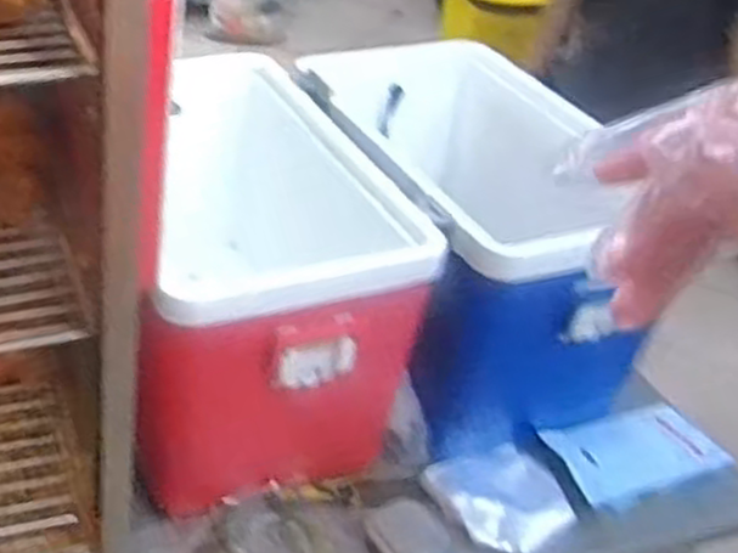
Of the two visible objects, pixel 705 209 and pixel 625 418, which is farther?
pixel 625 418

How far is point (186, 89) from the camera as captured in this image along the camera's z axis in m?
1.272

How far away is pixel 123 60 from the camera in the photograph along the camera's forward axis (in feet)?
1.795

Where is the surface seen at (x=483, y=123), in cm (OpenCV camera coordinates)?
(14.9, -21.4, 133.8)

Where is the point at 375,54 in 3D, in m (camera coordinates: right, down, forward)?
(0.000, -0.318, 1.336)

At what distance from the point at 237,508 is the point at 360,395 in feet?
0.660

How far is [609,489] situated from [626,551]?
2.98 inches

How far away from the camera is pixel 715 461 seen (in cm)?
126.1

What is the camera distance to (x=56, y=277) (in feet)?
2.551

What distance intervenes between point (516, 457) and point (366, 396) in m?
0.217

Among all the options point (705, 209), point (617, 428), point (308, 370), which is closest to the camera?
point (705, 209)

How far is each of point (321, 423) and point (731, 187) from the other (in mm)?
874

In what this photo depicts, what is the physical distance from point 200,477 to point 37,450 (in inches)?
11.21

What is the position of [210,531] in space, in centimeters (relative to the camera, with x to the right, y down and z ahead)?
(-17.6, 27.7, 99.2)

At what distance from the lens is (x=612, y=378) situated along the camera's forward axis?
1.181 metres

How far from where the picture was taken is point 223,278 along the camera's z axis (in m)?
1.341

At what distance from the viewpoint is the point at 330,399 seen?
3.676 ft

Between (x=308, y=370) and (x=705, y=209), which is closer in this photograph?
(x=705, y=209)

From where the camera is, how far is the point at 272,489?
1.060 meters

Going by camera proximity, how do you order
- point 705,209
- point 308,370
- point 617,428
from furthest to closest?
1. point 617,428
2. point 308,370
3. point 705,209

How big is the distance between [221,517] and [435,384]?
0.352 meters

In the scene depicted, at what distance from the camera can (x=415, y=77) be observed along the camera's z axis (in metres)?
1.338
